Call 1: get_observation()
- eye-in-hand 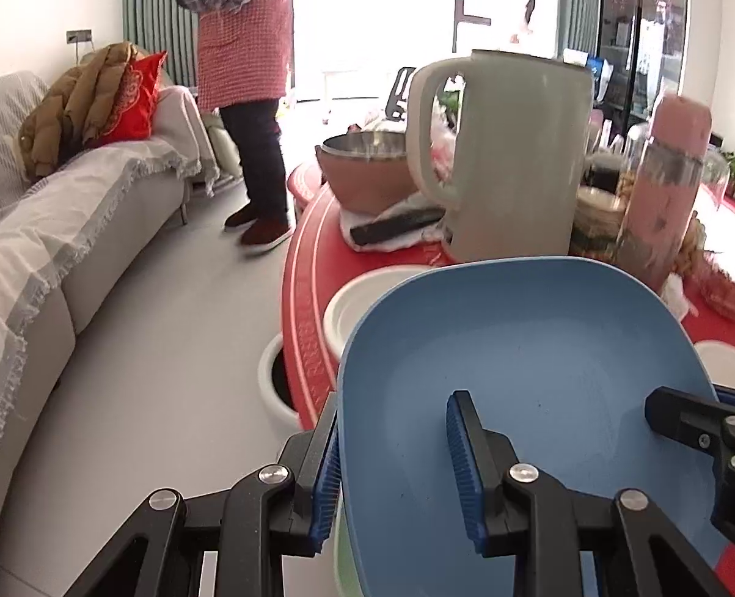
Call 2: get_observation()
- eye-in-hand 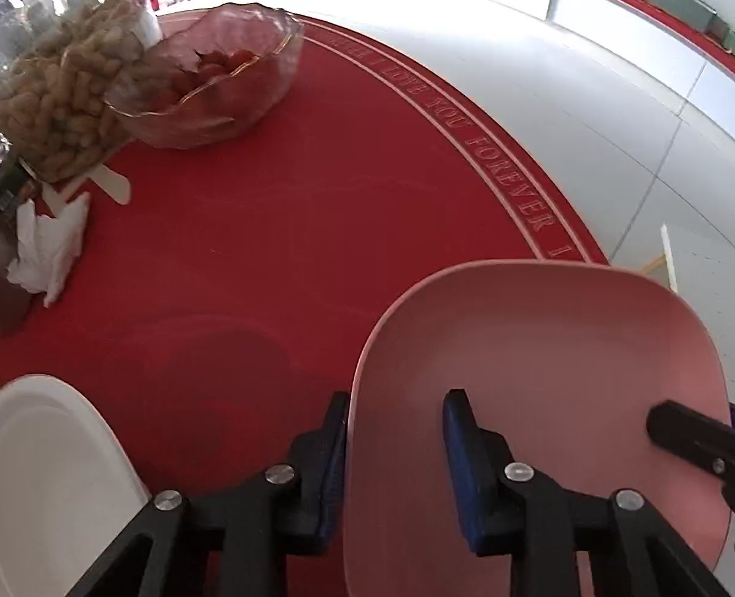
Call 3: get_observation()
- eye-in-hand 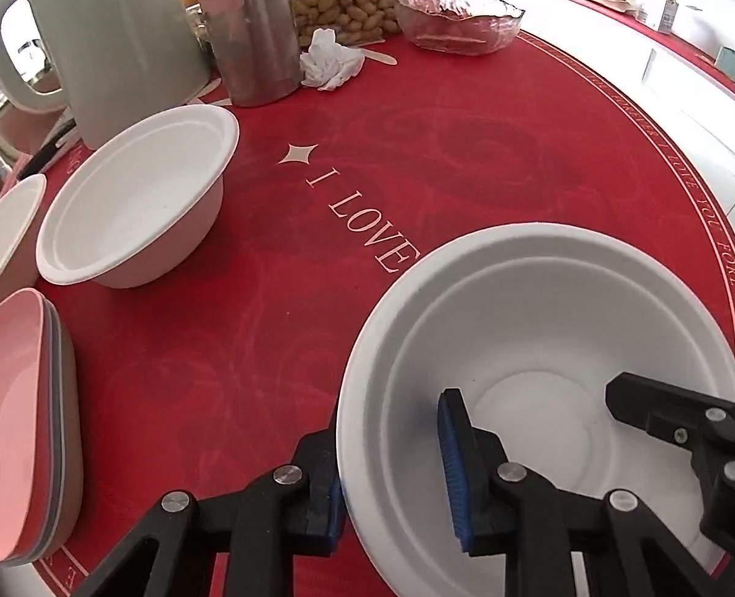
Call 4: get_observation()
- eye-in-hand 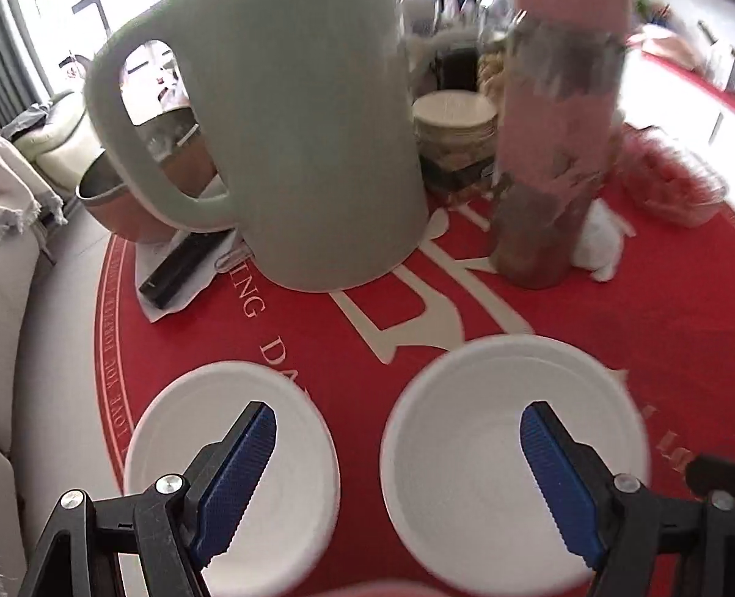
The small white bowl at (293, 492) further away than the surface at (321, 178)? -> nope
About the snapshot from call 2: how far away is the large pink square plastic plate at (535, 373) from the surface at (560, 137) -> about 86.1 centimetres
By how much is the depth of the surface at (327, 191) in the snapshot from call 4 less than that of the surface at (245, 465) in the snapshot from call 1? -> 44.3 centimetres
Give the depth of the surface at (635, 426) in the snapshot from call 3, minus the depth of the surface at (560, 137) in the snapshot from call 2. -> -65.4 centimetres
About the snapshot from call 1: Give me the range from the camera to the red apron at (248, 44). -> about 98.7 centimetres
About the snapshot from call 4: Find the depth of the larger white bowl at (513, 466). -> about 18.0 centimetres
